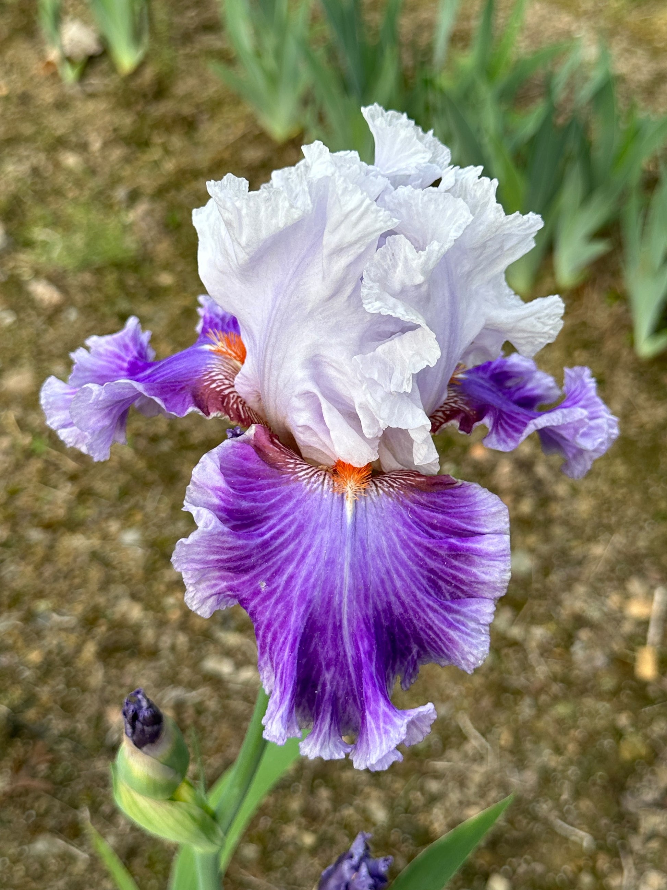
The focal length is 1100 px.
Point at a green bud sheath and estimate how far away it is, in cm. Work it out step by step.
Pixel: (168, 818)
Endpoints: (114, 791), (222, 843)
Apparent size = √((222 - 114)² + (843 - 791)²) = 120 px
Real size ≈ 3.0 cm
Depth = focal length × real size / apparent size = 1100 × 3.0 / 120 = 27.5 cm
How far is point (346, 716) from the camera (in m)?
0.249
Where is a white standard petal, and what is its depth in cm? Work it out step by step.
Pixel: (298, 300)
Endpoints: (277, 177), (327, 463)
Apparent size = √((327 - 277)² + (463 - 177)²) = 290 px
Real size ≈ 6.8 cm
Depth = focal length × real size / apparent size = 1100 × 6.8 / 290 = 25.8 cm
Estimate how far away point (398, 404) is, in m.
0.250
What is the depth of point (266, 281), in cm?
25.7
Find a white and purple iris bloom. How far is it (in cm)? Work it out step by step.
Pixel: (349, 422)
Endpoints: (335, 756), (366, 110)
Apparent size = √((366 - 335)² + (756 - 110)²) = 647 px
Real size ≈ 15.0 cm
Depth = focal length × real size / apparent size = 1100 × 15.0 / 647 = 25.5 cm
